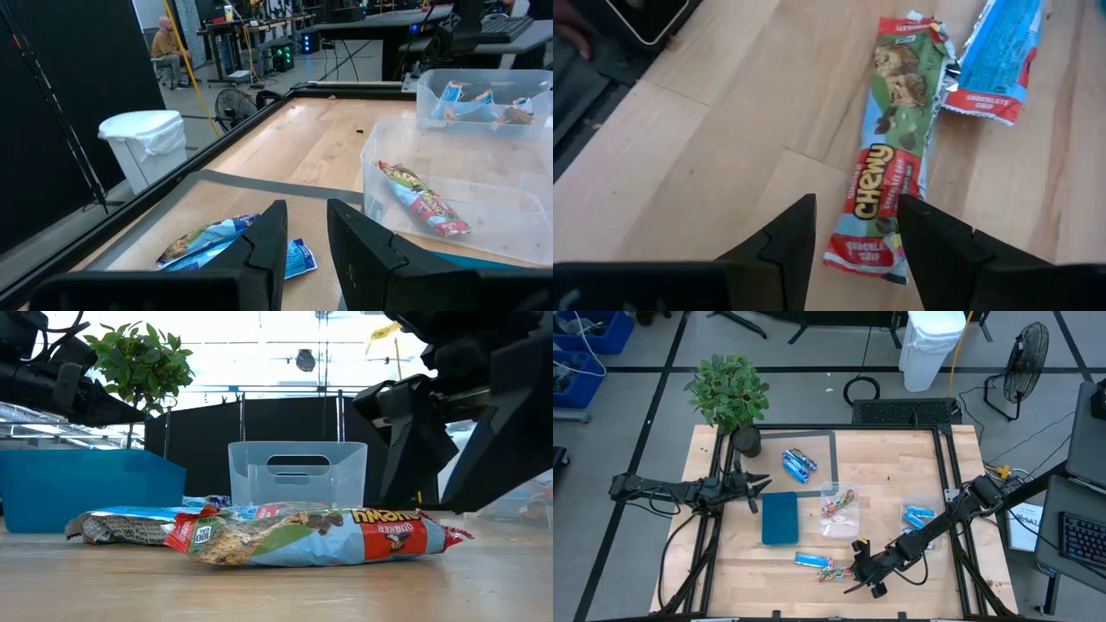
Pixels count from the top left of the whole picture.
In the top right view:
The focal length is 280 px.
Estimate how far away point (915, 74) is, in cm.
12.8
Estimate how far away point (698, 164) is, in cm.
12.5
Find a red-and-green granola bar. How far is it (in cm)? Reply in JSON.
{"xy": [892, 160], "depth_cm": 11.6}
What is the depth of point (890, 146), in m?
0.119
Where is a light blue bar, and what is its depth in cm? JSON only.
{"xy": [1002, 52], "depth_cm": 13.4}
